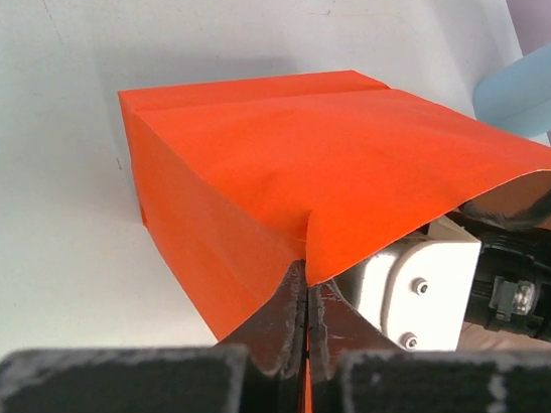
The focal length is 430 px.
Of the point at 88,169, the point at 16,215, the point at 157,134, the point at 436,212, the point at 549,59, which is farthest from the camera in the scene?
the point at 549,59

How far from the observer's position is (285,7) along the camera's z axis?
0.484m

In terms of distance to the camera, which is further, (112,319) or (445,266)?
(112,319)

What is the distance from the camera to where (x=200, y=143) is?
21.8 cm

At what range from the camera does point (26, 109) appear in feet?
1.158

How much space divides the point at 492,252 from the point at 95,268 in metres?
0.286

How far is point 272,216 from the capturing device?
0.501ft

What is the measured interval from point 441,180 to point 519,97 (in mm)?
477

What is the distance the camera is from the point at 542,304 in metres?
0.188

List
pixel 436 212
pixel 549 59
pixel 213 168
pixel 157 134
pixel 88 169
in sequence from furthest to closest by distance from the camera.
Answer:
pixel 549 59, pixel 88 169, pixel 157 134, pixel 213 168, pixel 436 212

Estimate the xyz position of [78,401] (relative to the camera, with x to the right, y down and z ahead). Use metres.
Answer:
(-0.014, 0.014, 0.032)

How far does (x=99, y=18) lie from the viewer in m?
0.393

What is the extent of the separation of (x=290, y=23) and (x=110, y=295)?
0.336 metres

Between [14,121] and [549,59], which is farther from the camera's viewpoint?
[549,59]

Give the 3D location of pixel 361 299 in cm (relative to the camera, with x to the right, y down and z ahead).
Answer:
(2.7, 2.9, 13.4)

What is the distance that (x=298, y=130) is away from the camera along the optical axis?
214 millimetres

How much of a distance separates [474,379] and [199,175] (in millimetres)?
170

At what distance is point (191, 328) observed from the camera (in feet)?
1.200

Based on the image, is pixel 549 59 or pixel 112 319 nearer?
pixel 112 319

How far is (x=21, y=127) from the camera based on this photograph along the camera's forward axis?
34.9cm

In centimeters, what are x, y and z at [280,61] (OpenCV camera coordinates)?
(0.7, -15.3, 46.5)

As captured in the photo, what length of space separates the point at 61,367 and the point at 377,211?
0.115 meters

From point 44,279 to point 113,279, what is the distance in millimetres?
46
